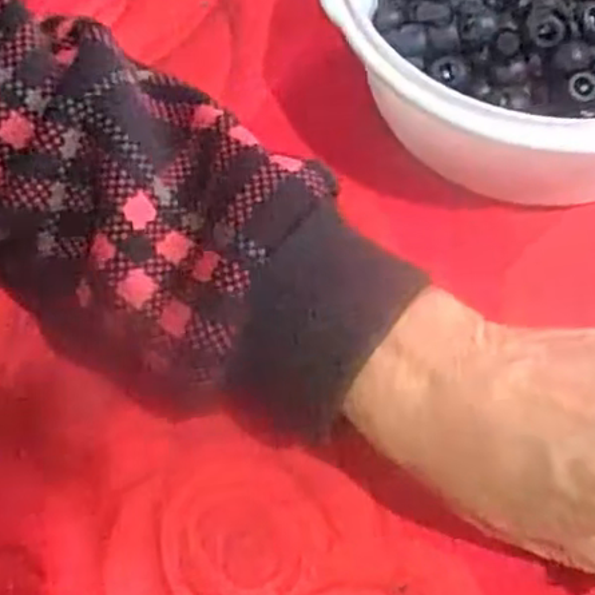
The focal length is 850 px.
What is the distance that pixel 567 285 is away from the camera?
31.5cm

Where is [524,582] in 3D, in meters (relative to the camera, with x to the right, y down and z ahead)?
(0.074, 0.090, 0.280)

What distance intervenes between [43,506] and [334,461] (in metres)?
0.100

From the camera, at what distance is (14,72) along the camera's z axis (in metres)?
0.251

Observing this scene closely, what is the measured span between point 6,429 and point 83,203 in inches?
4.27

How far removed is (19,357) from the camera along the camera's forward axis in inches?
12.97

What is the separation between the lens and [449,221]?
0.334m

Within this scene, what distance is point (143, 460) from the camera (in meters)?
0.309

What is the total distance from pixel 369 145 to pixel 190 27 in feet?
0.348

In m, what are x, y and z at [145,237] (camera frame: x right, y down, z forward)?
(-0.042, -0.018, 0.241)

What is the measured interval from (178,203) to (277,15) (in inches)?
6.49

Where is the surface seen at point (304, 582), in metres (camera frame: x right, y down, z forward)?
(0.003, 0.091, 0.291)

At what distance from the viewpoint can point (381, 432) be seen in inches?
9.26

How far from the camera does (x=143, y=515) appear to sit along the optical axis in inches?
11.86

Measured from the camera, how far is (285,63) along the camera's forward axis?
37.2 cm

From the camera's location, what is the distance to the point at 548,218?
1.060 ft
